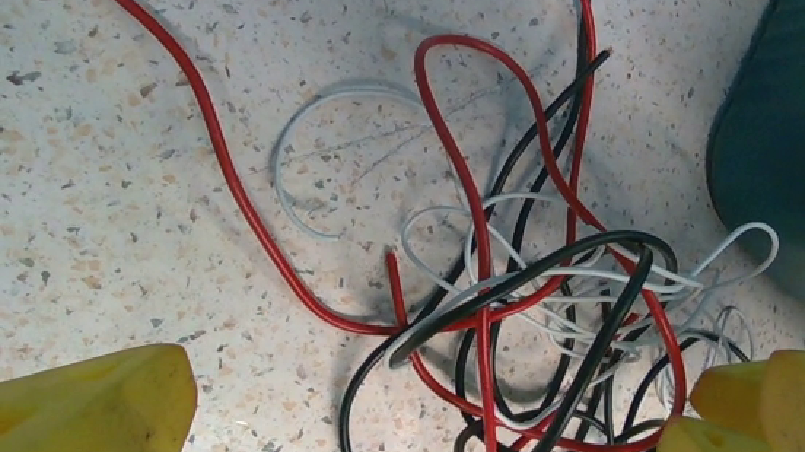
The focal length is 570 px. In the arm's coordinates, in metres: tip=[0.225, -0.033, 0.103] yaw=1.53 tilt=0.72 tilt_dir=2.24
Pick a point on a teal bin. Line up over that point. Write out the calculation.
Teal bin: pixel (798, 113)
Going straight down, the gripper lands at: (303, 275)
Gap right in the picture: about 0.186 m
Gap up in the picture: about 0.054 m
Picture right, in the arm's axes = (cos(yaw), sin(yaw)) = (cos(1.53), sin(1.53)) = (0.041, 0.999)
Picture up, in the arm's axes = (-sin(yaw), cos(yaw)) = (-0.999, 0.041)
Move = gap right * picture right + gap up * picture up = 0.186 * (0.041, 0.999) + 0.054 * (-0.999, 0.041) = (-0.046, 0.188) m
New position = tip + move = (0.225, -0.033) + (-0.046, 0.188) = (0.179, 0.155) m
Length of the move = sqrt((-0.046)^2 + 0.188^2) = 0.194 m
Lined up to begin with (within 0.02 m)? 0.194 >= 0.02, so no
